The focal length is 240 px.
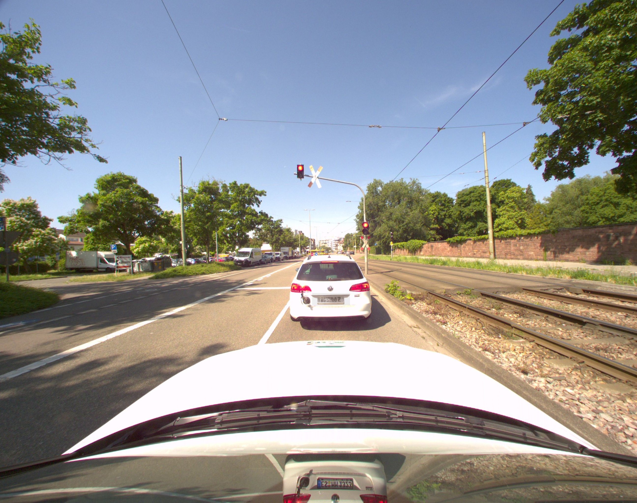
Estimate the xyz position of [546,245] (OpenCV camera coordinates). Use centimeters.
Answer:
(1476, -27, 1575)

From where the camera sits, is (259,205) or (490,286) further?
(259,205)

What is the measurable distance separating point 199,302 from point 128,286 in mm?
10346

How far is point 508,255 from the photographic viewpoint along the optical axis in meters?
18.9

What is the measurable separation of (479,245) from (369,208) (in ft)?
115

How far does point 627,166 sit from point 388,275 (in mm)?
11156

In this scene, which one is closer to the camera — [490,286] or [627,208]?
[490,286]

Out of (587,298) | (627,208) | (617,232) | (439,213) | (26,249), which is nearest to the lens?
(587,298)

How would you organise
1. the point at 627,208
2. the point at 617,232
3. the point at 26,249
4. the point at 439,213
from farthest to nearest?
the point at 439,213 → the point at 627,208 → the point at 26,249 → the point at 617,232

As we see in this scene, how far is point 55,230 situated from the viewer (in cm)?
3033

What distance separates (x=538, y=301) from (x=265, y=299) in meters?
7.83

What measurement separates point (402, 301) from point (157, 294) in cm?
980

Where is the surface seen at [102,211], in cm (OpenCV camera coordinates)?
(-2024, -347, 2184)

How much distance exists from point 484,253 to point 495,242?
1.78 meters

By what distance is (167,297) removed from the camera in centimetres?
896

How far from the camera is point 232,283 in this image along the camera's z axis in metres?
12.3

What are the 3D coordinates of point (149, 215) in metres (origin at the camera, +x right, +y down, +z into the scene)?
(-17.68, -3.49, 24.30)

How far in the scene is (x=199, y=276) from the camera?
18483 millimetres

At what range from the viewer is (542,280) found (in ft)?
28.8

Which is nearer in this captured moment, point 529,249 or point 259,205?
point 529,249

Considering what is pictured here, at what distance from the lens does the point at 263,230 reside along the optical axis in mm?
46802

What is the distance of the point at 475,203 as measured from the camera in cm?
7440

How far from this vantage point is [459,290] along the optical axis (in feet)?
25.9
